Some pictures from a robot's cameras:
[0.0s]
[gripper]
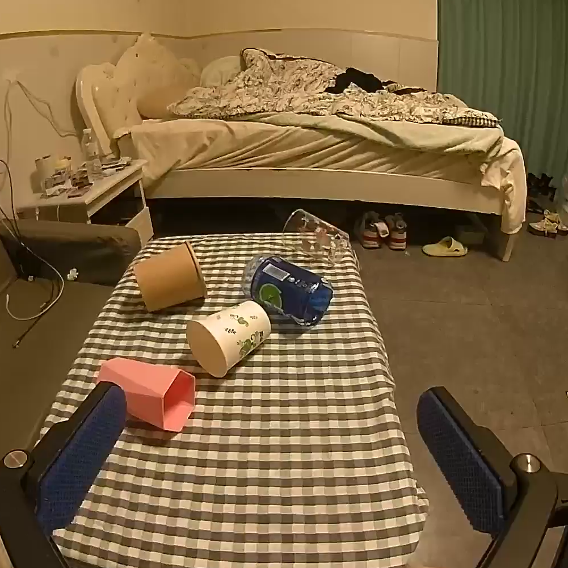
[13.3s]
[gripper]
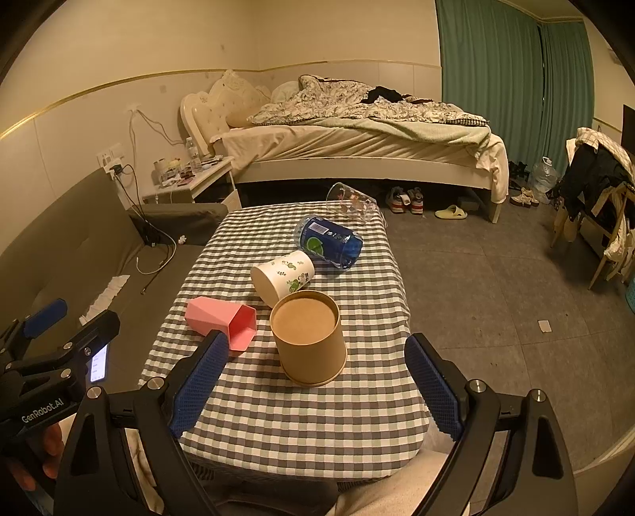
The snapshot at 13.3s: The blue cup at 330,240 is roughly 3 inches across.
